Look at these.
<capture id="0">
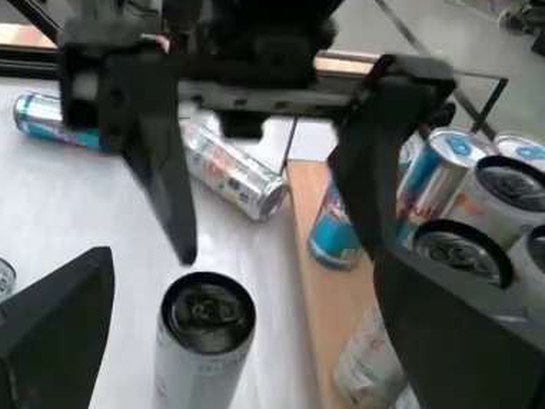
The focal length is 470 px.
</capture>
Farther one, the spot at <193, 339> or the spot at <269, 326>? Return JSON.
{"result": "spot at <269, 326>"}
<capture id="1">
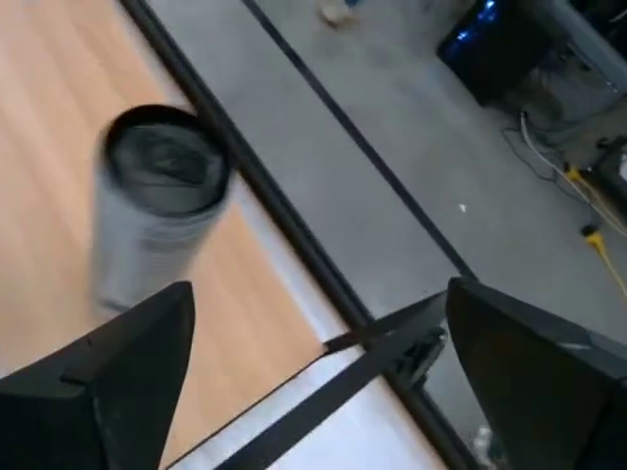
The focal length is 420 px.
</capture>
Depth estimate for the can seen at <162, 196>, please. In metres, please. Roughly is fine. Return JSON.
{"result_m": 0.16}
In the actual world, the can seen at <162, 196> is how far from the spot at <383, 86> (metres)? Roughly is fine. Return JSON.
{"result_m": 2.24}
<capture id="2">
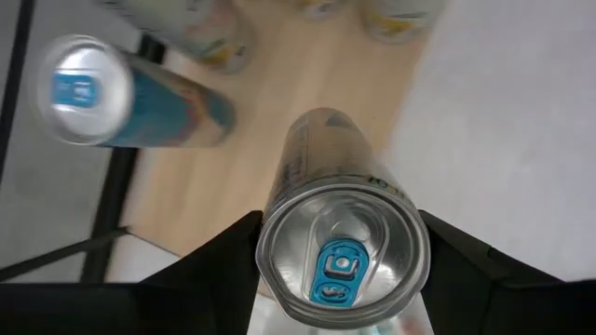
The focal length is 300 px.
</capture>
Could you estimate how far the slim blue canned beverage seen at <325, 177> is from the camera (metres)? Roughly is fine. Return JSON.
{"result_m": 0.08}
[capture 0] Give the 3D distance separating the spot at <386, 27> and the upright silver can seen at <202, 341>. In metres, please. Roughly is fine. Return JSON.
{"result_m": 3.66}
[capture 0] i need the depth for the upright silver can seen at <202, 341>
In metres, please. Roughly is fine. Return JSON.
{"result_m": 0.25}
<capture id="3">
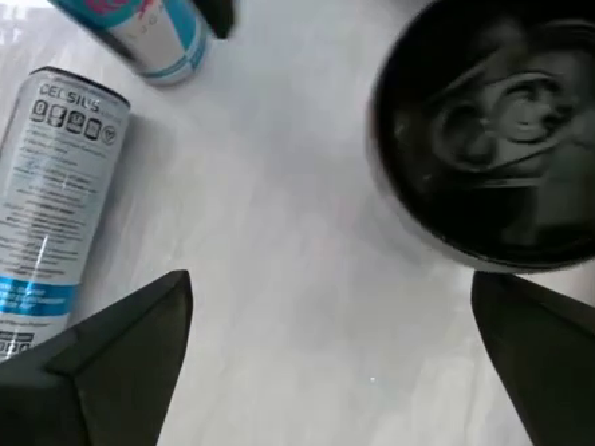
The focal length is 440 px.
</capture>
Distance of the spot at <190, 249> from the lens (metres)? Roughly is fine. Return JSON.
{"result_m": 0.25}
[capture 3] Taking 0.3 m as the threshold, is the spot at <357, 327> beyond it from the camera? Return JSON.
{"result": false}
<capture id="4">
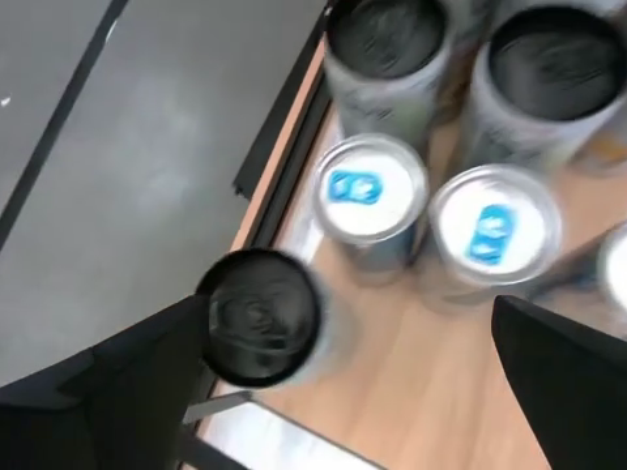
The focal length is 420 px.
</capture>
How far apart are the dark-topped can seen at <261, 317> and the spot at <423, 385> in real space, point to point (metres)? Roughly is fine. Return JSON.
{"result_m": 0.17}
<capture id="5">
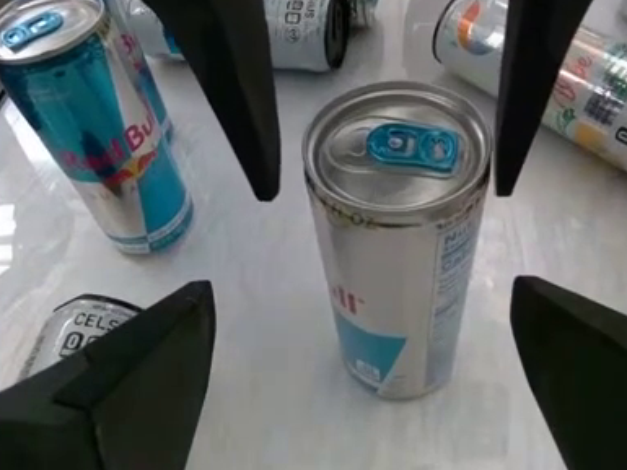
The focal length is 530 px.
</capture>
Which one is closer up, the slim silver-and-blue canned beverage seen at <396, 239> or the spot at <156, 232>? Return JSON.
{"result": "slim silver-and-blue canned beverage seen at <396, 239>"}
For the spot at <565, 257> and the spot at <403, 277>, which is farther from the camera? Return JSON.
{"result": "spot at <565, 257>"}
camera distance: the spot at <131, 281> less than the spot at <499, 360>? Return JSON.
{"result": false}
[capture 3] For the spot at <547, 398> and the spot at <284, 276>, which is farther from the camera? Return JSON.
{"result": "spot at <284, 276>"}
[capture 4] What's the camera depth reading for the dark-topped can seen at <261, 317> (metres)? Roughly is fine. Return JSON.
{"result_m": 0.16}
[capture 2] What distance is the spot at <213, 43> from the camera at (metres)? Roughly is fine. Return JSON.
{"result_m": 0.21}
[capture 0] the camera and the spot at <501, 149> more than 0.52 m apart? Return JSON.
{"result": false}
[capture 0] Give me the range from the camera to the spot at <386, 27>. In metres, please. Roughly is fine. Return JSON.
{"result_m": 3.52}
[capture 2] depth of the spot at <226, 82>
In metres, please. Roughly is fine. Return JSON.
{"result_m": 0.27}
